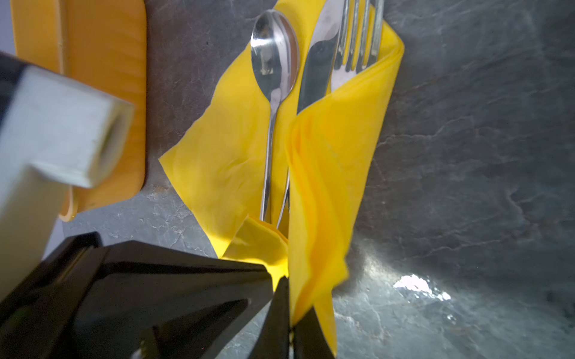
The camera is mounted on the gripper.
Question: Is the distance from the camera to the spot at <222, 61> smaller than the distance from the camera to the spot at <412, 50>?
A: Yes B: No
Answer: B

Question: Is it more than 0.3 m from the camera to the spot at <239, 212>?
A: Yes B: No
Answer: B

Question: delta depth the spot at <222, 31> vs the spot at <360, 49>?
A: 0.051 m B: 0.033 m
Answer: A

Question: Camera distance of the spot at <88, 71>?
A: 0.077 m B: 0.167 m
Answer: B

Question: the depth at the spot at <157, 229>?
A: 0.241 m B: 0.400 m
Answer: A

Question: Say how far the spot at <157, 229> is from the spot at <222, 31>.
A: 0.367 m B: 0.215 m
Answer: B

